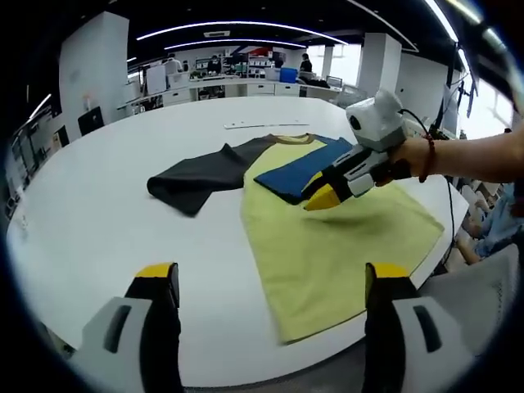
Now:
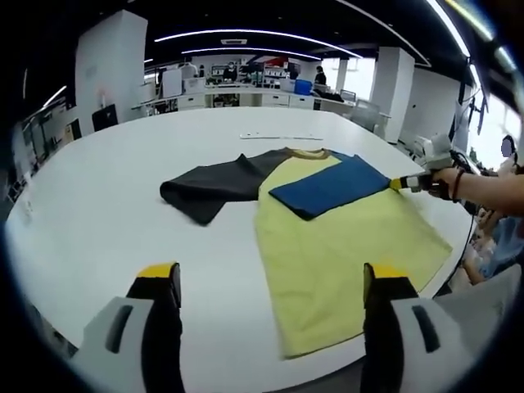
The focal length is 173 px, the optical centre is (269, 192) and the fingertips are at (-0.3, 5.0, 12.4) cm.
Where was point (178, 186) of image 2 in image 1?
[164, 180]
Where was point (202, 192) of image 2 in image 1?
[188, 185]
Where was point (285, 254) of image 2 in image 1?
[273, 239]
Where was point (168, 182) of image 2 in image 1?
[154, 178]
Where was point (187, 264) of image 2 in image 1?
[181, 258]
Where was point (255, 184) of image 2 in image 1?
[239, 172]
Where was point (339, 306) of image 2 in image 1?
[332, 288]
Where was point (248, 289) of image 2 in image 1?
[239, 277]
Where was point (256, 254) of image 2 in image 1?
[245, 241]
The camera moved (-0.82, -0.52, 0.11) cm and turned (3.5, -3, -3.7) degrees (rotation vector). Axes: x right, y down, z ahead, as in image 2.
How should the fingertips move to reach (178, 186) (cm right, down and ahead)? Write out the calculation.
Match in image 1: (164, 180)
Lens distortion: too large to triangulate
Depth ≈ 25.7 cm
Right of the camera ≈ -15.1 cm
Down from the camera ≈ -1.0 cm
Offset = (right, down, depth) - fingertips = (-15.1, -1.0, 25.7) - (-0.3, 5.0, 12.4) = (-14.8, -6.0, 13.3) cm
Between the fingers? no
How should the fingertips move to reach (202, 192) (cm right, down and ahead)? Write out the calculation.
Match in image 1: (188, 185)
Lens distortion: small
Without the rotation = (188, 185) rotated by (-3.5, 3, 3.7) degrees = (199, 191)
Parallax in x = 199 - 202 = -3 px, too small to triangulate
Depth ≈ 26.6 cm
Right of the camera ≈ -11.0 cm
Down from the camera ≈ 0.1 cm
Offset = (right, down, depth) - fingertips = (-11.0, 0.1, 26.6) - (-0.3, 5.0, 12.4) = (-10.7, -4.9, 14.2) cm
Between the fingers? no
